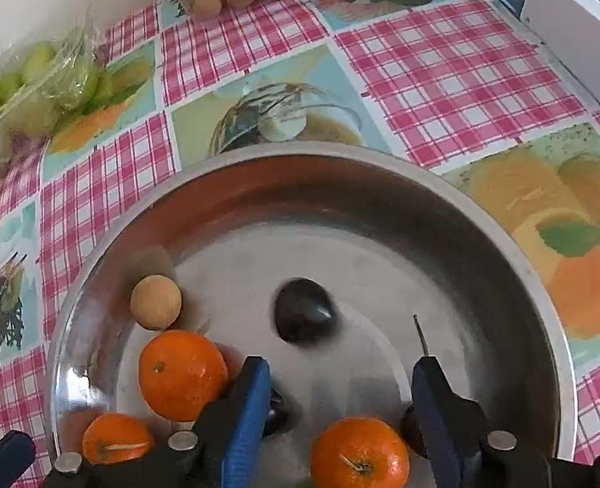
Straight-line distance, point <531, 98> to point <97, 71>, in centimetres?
33.3 cm.
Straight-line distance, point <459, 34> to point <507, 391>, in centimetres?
22.5 cm.
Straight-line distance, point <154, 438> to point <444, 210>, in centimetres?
17.4 cm.
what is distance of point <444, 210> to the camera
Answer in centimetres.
15.1 cm.
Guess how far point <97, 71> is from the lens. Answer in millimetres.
285 mm.
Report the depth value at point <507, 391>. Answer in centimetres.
13.5 cm.
